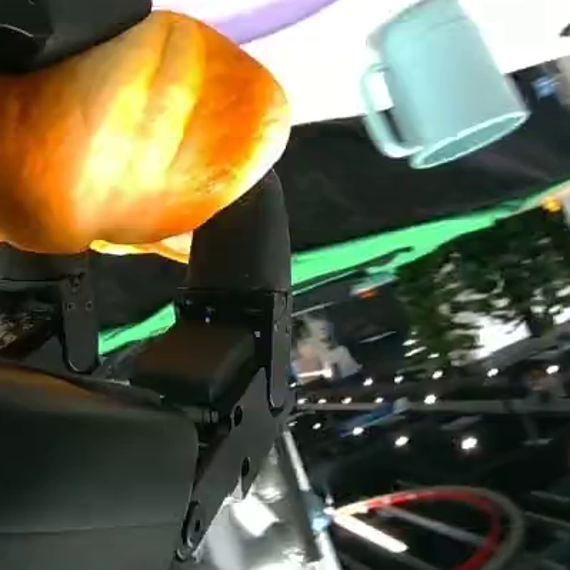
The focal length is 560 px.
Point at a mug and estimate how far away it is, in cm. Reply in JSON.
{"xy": [455, 102], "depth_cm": 35.8}
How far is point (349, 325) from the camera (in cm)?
354.8
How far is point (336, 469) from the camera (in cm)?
488.9
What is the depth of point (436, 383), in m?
4.632
